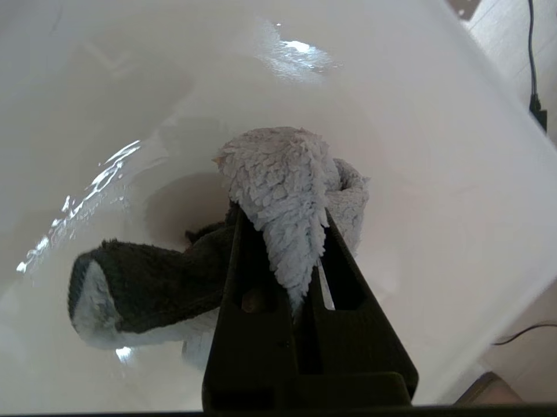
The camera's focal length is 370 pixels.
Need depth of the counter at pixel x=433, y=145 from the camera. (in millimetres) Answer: about 214 millimeters
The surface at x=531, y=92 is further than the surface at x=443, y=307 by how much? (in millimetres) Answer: about 815 millimeters
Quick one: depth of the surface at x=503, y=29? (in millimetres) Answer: about 1005 millimeters
